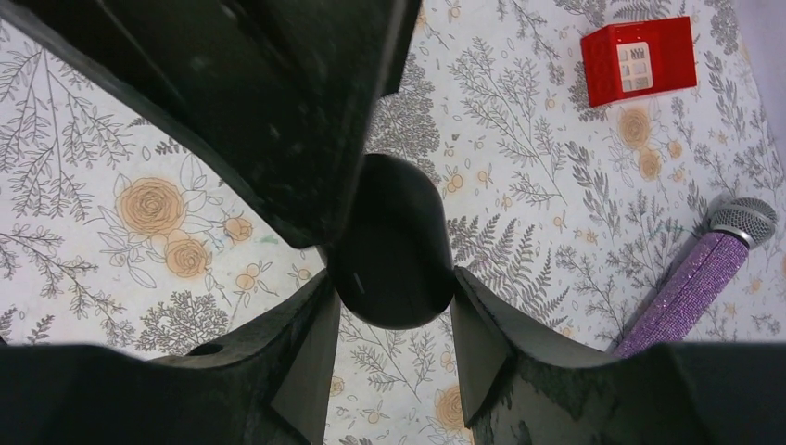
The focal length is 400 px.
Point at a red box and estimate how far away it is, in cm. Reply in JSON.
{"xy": [666, 56], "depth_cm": 38.3}
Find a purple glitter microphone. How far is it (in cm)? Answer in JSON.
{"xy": [743, 222], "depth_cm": 39.1}
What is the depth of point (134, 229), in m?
0.268
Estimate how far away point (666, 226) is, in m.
0.412
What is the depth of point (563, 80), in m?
0.364
